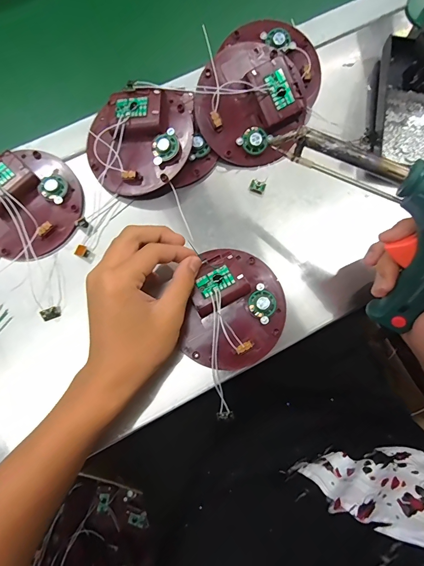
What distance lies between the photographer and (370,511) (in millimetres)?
228

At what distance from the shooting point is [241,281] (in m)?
0.325

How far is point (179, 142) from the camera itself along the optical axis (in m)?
0.346

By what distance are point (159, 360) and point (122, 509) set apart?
68.9cm

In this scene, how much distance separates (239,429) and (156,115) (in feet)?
1.187

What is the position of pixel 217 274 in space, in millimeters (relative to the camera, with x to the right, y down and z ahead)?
(5, -9, 325)

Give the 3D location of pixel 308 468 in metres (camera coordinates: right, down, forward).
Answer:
(0.088, 0.168, 0.294)

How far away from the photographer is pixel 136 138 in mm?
349

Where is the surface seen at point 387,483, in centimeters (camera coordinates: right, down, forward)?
(13.0, 14.9, 24.2)

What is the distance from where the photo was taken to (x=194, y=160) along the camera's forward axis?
36.1 centimetres

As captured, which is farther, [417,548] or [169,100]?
[169,100]

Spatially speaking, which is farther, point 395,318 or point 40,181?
point 40,181

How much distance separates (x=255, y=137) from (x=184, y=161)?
3.32 inches

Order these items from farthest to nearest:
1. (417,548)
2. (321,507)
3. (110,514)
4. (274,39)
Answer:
(110,514), (274,39), (321,507), (417,548)

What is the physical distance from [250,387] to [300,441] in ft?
0.283

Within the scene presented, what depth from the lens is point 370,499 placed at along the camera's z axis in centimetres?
23.9

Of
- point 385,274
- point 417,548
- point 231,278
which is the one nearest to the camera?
point 417,548

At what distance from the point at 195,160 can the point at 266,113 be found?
0.091 m

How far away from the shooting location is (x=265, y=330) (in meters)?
0.331

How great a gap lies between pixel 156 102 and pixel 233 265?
0.618ft

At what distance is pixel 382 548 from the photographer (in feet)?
0.648

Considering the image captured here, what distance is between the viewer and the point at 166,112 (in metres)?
0.356
